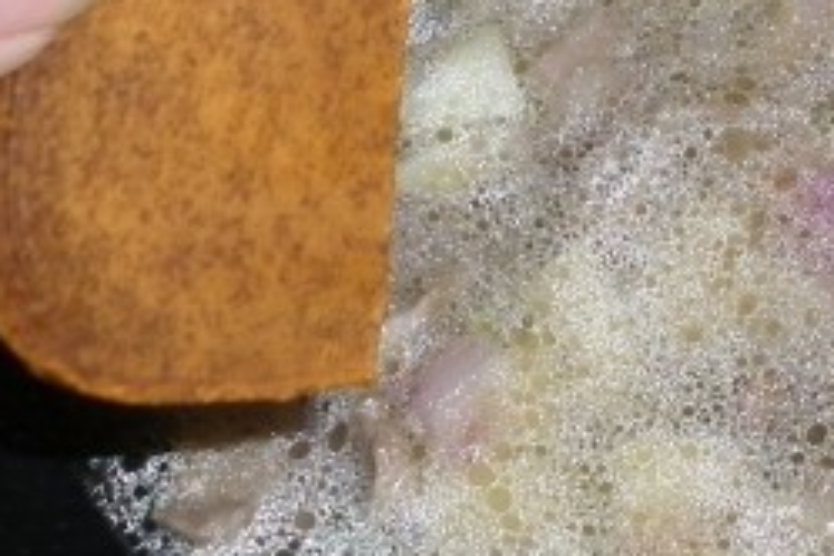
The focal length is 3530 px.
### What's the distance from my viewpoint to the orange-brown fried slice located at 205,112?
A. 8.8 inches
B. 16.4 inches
B

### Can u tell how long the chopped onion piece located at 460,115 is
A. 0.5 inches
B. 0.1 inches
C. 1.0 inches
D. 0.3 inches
C

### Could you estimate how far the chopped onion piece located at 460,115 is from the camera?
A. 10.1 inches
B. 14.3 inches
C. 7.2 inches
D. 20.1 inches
D

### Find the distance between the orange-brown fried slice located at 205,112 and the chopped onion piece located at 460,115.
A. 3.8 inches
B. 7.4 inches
A

